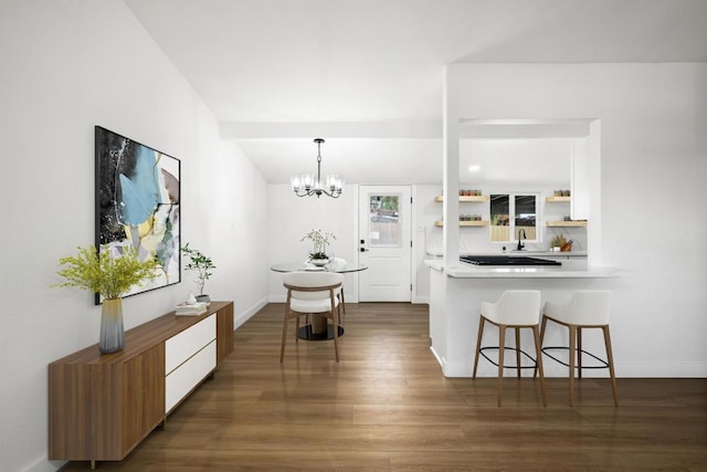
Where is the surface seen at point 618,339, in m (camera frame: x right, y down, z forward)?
(2.20, 0.86, 2.87)

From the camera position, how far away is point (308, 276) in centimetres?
328

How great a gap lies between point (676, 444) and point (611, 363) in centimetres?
54

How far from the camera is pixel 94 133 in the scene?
2027 millimetres

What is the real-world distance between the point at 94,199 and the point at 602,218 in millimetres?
3694

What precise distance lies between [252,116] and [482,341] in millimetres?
3240

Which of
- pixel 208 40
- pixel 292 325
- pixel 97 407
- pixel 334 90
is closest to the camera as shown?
pixel 97 407

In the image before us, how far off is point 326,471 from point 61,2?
109 inches

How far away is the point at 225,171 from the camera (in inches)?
159

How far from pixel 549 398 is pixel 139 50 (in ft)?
12.6

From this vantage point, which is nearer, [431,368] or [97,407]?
[97,407]

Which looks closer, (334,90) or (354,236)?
(334,90)

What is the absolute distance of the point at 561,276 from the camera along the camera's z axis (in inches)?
107

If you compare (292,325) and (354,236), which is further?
(354,236)

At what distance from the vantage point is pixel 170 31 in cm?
255

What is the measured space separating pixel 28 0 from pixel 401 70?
2.37 m

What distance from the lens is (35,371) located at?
1631mm

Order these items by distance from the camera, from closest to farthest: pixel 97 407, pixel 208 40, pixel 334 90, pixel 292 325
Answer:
pixel 97 407
pixel 208 40
pixel 334 90
pixel 292 325

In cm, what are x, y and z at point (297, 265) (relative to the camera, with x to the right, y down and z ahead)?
(-68, 36, 422)

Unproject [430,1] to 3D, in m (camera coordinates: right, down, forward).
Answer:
(0.50, -1.53, 2.27)

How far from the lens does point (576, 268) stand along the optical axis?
297 cm

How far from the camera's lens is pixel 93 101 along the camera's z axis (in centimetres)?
202

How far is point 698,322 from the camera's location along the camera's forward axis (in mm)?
2869
